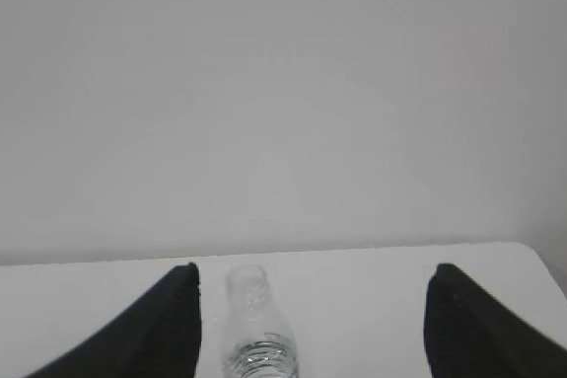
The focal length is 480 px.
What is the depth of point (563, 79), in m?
0.551
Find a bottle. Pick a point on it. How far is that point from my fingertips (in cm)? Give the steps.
Where the fingertips would meet: pixel (309, 283), depth: about 12.1 cm
Bottle: pixel (260, 367), depth: about 34.8 cm
Forward = object depth - fingertip depth = 34.8 - 12.1 = 22.7 cm
Right of the fingertips: about -3.7 cm
Down from the fingertips: about 10.8 cm
Straight-line distance = sqrt(forward^2 + right^2 + down^2) = sqrt(22.7^2 + (-3.7)^2 + 10.8^2) = 25.4 cm
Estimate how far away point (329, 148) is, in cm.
60.6
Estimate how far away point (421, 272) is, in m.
0.592
